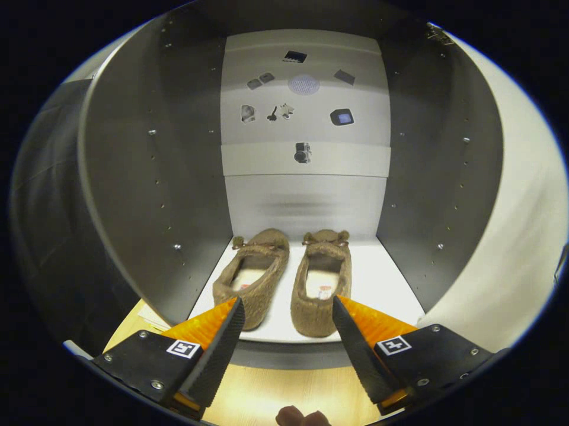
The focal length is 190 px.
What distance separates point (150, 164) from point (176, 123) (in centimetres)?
8.1

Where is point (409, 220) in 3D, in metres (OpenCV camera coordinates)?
(0.211, 0.012, 0.279)

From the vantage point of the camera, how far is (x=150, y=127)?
152mm

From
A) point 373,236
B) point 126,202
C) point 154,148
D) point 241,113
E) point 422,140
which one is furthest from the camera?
point 373,236

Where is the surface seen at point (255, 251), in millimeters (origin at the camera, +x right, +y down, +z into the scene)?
(-40, 60, 260)

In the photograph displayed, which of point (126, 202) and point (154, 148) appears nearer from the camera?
point (126, 202)

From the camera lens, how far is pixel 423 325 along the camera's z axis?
0.161m

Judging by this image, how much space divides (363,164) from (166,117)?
352mm

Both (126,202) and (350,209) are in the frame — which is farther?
(350,209)

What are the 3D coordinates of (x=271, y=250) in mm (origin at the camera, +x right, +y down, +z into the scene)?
(-19, 60, 266)

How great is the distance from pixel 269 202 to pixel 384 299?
30.1 centimetres

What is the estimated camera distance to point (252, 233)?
44.0 centimetres

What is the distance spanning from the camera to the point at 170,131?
0.192m

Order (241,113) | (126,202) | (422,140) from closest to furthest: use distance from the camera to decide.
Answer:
(126,202) → (422,140) → (241,113)

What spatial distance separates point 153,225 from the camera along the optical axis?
0.585ft

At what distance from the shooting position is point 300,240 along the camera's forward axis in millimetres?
411

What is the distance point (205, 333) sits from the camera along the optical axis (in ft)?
0.277

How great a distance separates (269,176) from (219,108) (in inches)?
7.71

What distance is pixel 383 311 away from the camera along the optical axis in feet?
0.689

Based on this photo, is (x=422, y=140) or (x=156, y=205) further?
(x=422, y=140)

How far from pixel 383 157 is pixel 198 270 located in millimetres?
414

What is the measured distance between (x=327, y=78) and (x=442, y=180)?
30.4 cm

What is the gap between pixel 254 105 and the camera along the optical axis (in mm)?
324
